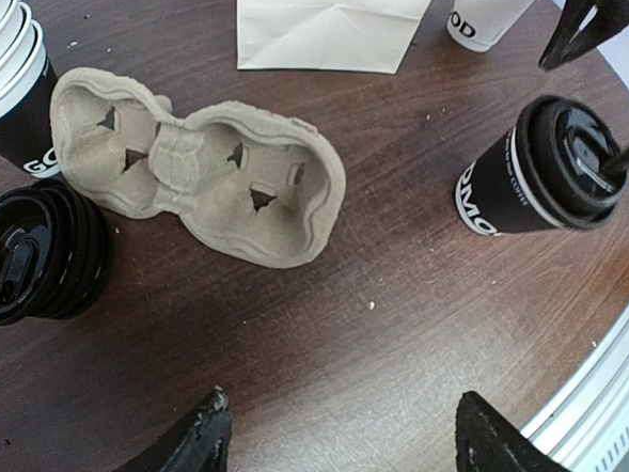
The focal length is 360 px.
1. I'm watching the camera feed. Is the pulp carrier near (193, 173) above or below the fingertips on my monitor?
In the picture, the pulp carrier near (193, 173) is above the fingertips.
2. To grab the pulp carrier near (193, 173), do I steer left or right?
Left, I think.
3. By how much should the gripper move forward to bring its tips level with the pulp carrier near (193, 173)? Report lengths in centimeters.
It's 14.0 centimeters.
